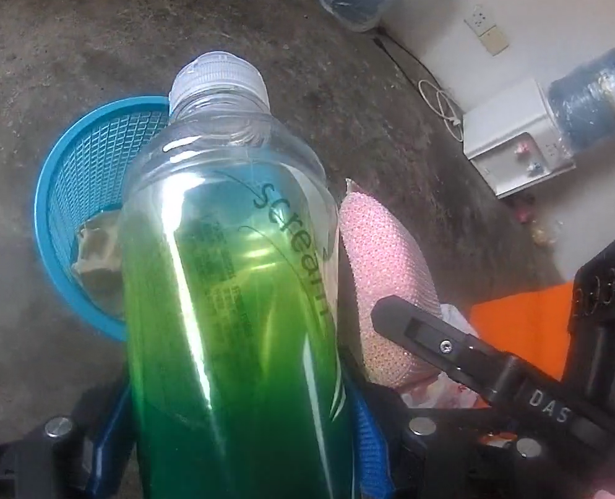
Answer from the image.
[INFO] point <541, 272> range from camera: 1.481 m
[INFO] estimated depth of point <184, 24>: 0.658 m
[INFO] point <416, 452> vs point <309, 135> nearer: point <416, 452>
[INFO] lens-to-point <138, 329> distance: 0.089 m
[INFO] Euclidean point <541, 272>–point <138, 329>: 1.778 m
